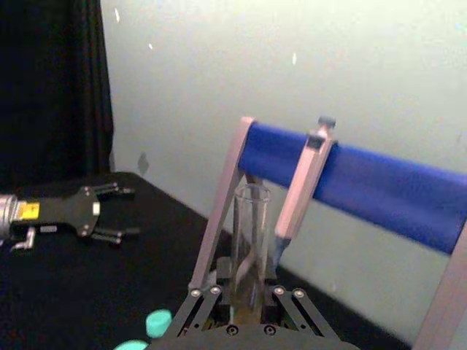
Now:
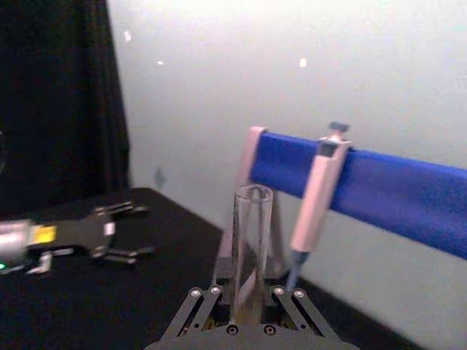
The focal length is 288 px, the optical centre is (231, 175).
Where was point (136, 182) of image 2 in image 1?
[118, 166]
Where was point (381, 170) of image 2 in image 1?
[362, 164]
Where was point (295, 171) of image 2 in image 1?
[282, 163]
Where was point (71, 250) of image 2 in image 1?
[60, 229]
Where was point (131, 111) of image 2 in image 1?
[118, 94]
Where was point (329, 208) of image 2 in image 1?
[312, 197]
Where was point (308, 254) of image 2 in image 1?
[290, 240]
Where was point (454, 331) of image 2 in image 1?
[414, 312]
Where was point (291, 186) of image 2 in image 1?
[278, 176]
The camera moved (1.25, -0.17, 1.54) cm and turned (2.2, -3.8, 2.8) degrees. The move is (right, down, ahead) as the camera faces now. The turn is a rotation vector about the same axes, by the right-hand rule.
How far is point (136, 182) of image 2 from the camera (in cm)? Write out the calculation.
Same point in image 1: (118, 166)
Lens distortion: small
With the camera's turn undone = (118, 166) rotated by (-2.2, 3.8, -2.8) degrees = (139, 182)
Shift in x = 139 − 136 = 3 px, too small to triangulate
Depth ≈ 102.3 cm
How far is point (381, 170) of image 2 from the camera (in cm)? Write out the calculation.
Same point in image 1: (362, 164)
Lens distortion: small
With the camera's turn undone = (362, 164) rotated by (-2.2, 3.8, -2.8) degrees = (385, 168)
Shift in x = 385 − 381 = 4 px, too small to triangulate
Depth ≈ 27.1 cm
